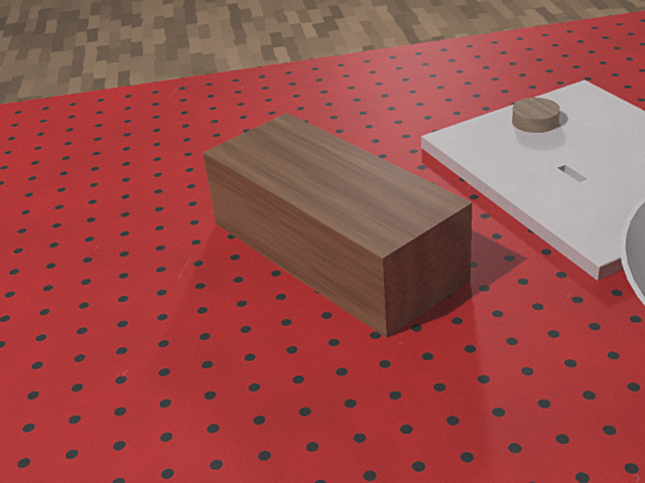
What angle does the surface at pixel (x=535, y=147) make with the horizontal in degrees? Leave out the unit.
0
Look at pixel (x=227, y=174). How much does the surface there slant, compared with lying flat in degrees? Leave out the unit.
89
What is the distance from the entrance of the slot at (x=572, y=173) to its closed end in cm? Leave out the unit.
0.5
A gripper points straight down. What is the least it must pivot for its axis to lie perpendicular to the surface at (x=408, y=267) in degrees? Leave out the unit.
90
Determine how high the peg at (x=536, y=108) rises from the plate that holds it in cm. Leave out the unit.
1.0
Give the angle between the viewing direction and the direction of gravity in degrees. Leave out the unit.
54
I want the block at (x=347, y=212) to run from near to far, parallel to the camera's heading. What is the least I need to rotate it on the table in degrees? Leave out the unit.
38
